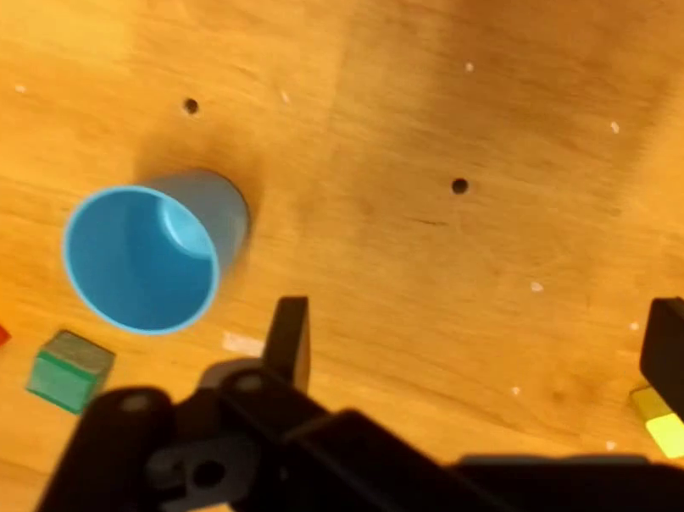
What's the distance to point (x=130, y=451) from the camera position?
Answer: approx. 94 mm
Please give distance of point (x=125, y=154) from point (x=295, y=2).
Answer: approx. 140 mm
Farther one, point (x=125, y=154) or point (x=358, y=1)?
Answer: point (x=125, y=154)
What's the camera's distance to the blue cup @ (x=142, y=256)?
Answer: approx. 364 mm
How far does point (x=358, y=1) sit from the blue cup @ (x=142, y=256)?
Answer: approx. 186 mm
